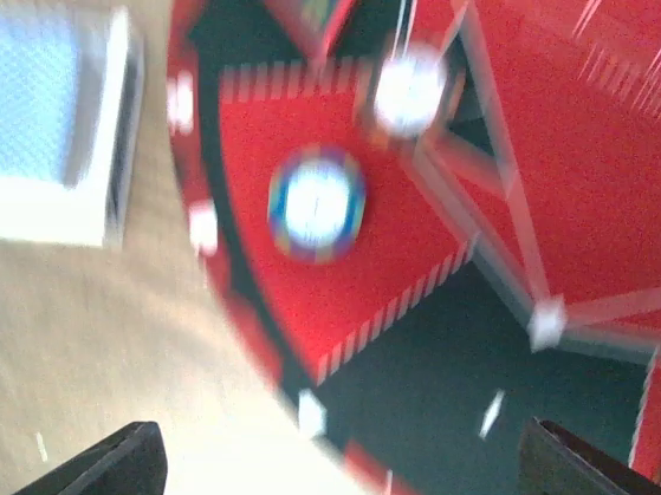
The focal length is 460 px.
**Question:** Would moving the blue diamond-backed playing card at (17, 64) rightward in the camera view bring it horizontally closer to the blue-edged chip at (316, 207)?
1: no
2: yes
**Answer:** 2: yes

**Question:** From the camera's view, is it false that the blue diamond-backed playing card at (17, 64) is to the left of the gripper?
1: no
2: yes
**Answer:** 1: no

